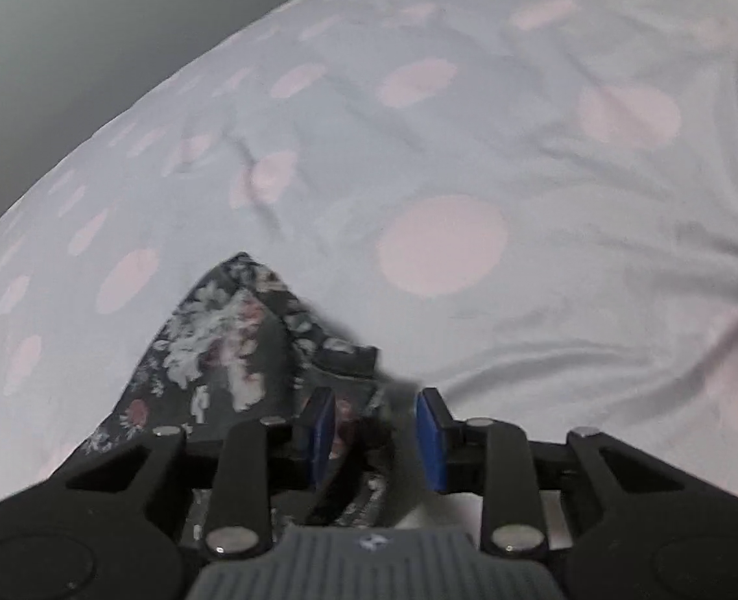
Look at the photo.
Can you tell how far the surface at (x=251, y=214) is from the camera? I need it in centimeters. Round it. Spell it out. -> Thirty-five centimetres
Determine the additional camera distance of the surface at (x=6, y=203) over the surface at (x=214, y=216). I need it in centimeters. Round it. Spell it out. -> One hundred eleven centimetres
Between the surface at (x=6, y=460) and the surface at (x=174, y=14), what's the distance? I need it in centimeters. Round it. Spell it out. -> One hundred fifty-five centimetres
Determine whether the surface at (x=174, y=14) or the surface at (x=106, y=210) is closer to the camera. -> The surface at (x=106, y=210)
Tell me how far into the scene the surface at (x=528, y=14) sits, measured from the camera. I need it in centimeters. Round it. Spell it out. -> Thirty-nine centimetres
Where along the depth axis is the surface at (x=6, y=460), counting from the camera? I need it in centimeters. Round it. Spell it out. -> Thirty centimetres
